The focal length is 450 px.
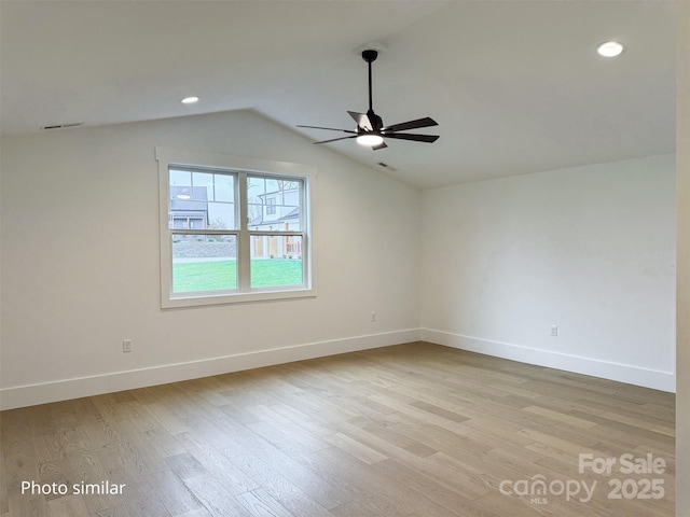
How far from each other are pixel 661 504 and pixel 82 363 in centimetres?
462

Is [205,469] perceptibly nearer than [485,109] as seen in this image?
Yes

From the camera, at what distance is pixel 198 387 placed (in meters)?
4.58

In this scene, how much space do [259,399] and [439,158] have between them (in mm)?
3450

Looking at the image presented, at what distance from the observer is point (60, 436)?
337 centimetres

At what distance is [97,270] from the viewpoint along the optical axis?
438 centimetres

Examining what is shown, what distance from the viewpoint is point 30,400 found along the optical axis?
4047 millimetres

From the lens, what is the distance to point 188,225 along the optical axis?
5.01 meters

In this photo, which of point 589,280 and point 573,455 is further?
point 589,280

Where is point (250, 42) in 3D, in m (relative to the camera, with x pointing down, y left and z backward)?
(-1.33, 0.58, -2.78)

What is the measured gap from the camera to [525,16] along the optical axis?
2816mm

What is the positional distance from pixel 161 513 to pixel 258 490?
519 millimetres

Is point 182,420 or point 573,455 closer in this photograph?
point 573,455

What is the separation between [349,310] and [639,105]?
3.95 m

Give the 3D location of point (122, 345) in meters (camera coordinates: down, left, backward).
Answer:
(0.87, 2.22, -4.50)

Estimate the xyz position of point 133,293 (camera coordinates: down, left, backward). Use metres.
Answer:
(0.35, 2.14, -4.56)

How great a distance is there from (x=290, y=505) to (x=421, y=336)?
15.5 feet

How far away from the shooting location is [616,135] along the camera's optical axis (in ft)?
13.6

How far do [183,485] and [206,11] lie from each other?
2590mm

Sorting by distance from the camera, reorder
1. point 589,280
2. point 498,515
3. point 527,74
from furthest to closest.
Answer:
point 589,280
point 527,74
point 498,515

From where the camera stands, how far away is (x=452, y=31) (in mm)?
3127

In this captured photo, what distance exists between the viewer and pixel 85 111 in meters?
3.55

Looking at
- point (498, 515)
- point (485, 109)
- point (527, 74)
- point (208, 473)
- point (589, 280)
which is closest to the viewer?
point (498, 515)
